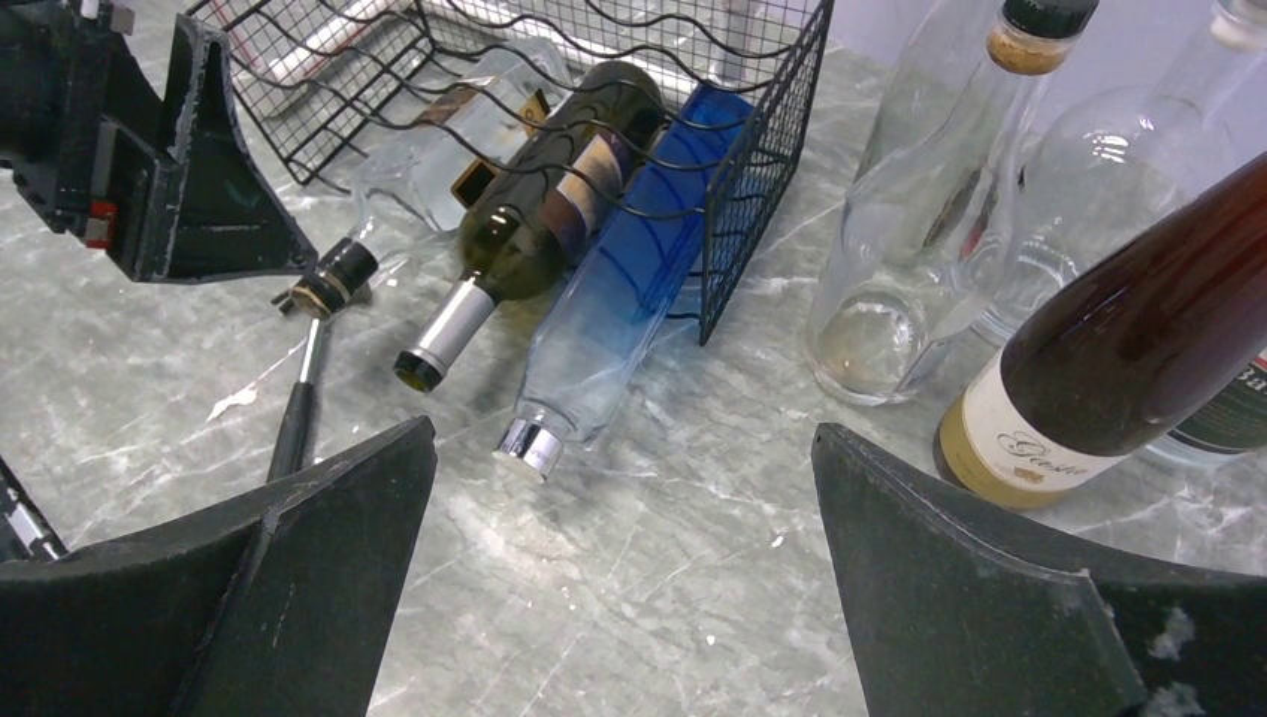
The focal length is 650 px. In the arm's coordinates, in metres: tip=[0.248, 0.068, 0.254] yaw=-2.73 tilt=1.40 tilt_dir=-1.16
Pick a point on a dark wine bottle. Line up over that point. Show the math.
Dark wine bottle: at (1142, 339)
Going straight down, the gripper lands at: (648, 614)
Offset right in the image ≈ 0.196 m
Offset up in the image ≈ 0.072 m
Image right, in the arm's axes = (cos(yaw), sin(yaw)) = (cos(-2.73), sin(-2.73)) = (-0.916, -0.400)
Image up, in the arm's axes = (-sin(yaw), cos(yaw)) = (0.400, -0.916)
Move = offset right × image right + offset up × image up = 0.196 × (-0.916, -0.400) + 0.072 × (0.400, -0.916) = (-0.151, -0.144) m
Goal = tip + move = (0.248, 0.068) + (-0.151, -0.144) = (0.097, -0.076) m
Distance to move = √((-0.151)² + (-0.144)²) = 0.209 m
Already lined up (within 0.02 m)? 0.209 ≥ 0.02, so no
